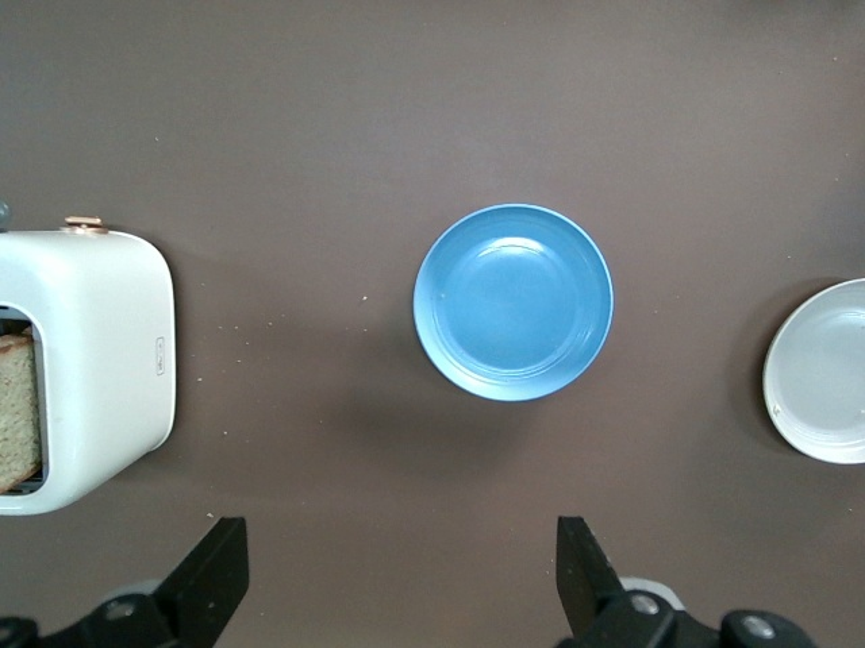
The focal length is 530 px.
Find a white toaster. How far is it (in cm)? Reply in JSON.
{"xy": [96, 365], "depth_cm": 41.7}
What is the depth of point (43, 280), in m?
0.38
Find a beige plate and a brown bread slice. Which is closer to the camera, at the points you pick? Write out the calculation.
Beige plate: pixel (825, 392), depth ≈ 55.2 cm
Brown bread slice: pixel (16, 412), depth ≈ 38.7 cm
Compare the depths: 38.7 < 55.2
Closer: brown bread slice
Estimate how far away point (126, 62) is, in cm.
50.8
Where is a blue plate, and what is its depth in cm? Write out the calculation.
Pixel: (512, 303)
Opposite edges: (441, 373), (584, 231)
Apparent span = √((584 - 441)² + (373 - 231)²) = 202 px
Actual span ≈ 19.9 cm
Distance from the camera = focal length · actual span / apparent span = 530 · 19.9 / 202 = 52.2 cm
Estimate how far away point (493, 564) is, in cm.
59.9
